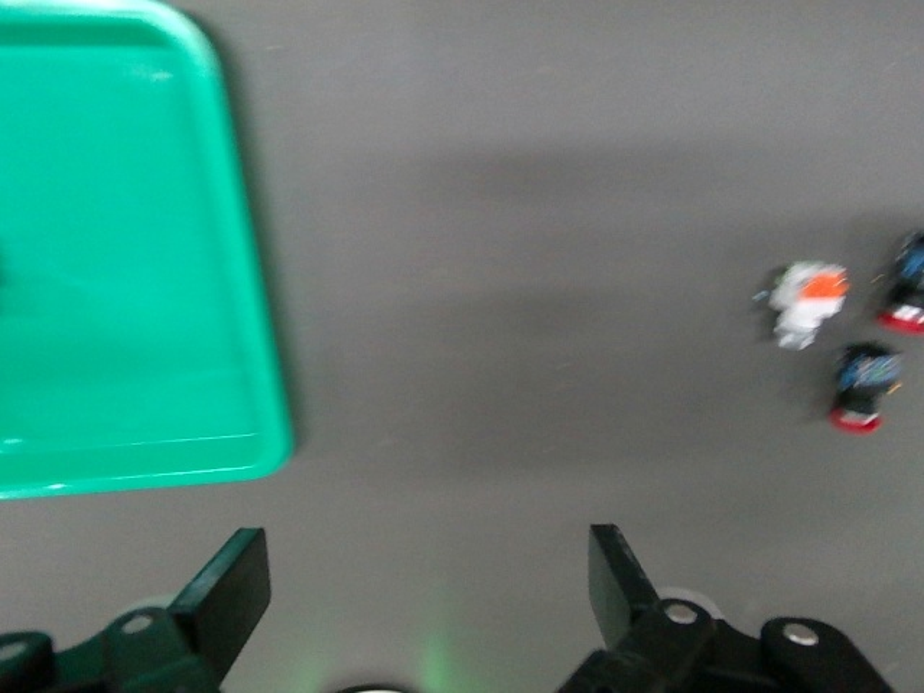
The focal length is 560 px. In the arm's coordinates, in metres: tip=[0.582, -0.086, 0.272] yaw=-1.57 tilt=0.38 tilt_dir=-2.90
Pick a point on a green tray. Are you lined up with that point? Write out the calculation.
Green tray: pixel (139, 371)
Where the gripper would land: (414, 271)
Gap right in the image ≈ -0.216 m
Gap up in the image ≈ -0.069 m
Image right, in the arm's axes = (cos(yaw), sin(yaw)) = (cos(-1.57), sin(-1.57)) = (0.001, -1.000)
Image up, in the arm's axes = (-sin(yaw), cos(yaw)) = (1.000, 0.001)
Move = gap right · image right + gap up · image up = -0.216 · (0.001, -1.000) + (-0.069) · (1.000, 0.001) = (-0.069, 0.216) m
New position = tip + move = (0.582, -0.086) + (-0.069, 0.216) = (0.513, 0.130) m
Distance to move = √((-0.069)² + 0.216²) = 0.227 m
Lined up (within 0.02 m)? 0.227 ≥ 0.02, so no
